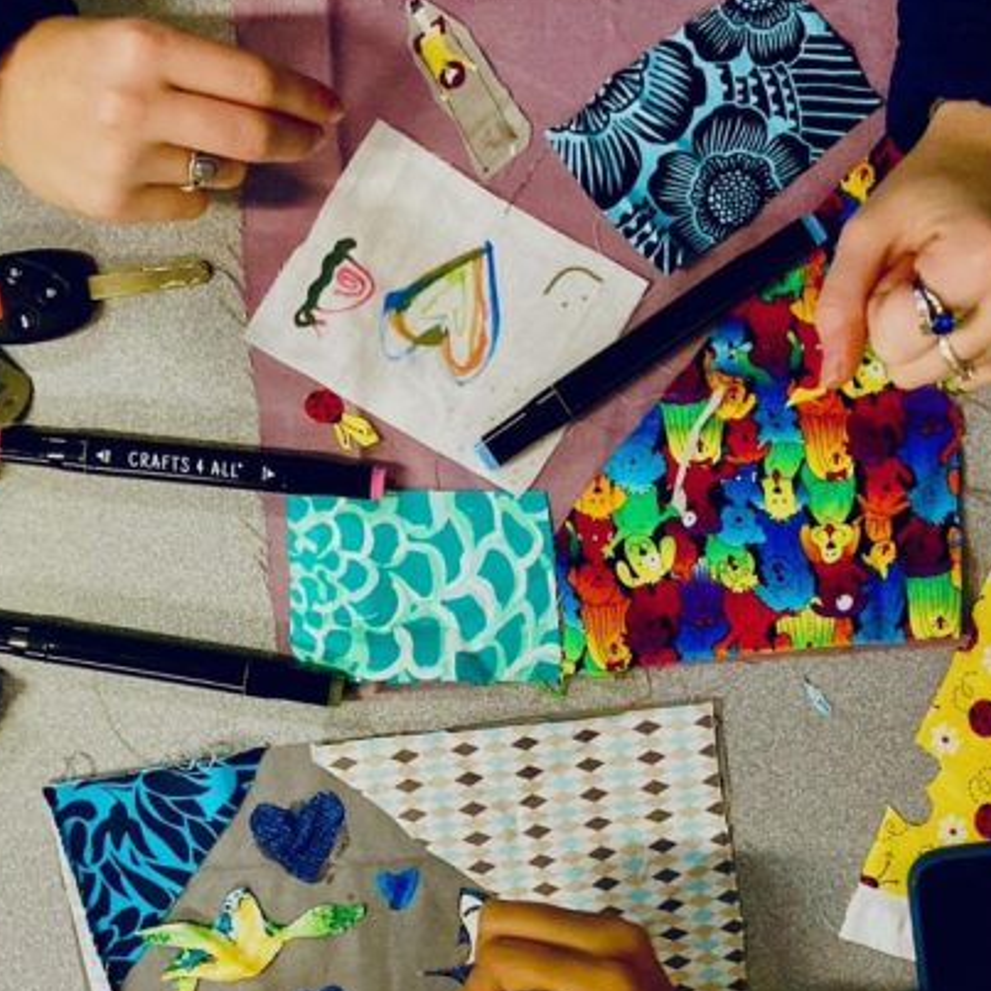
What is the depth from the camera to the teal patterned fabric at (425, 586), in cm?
79.3
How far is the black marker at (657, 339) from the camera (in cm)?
77.2
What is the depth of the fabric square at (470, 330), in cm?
78.5
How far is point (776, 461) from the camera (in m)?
0.781
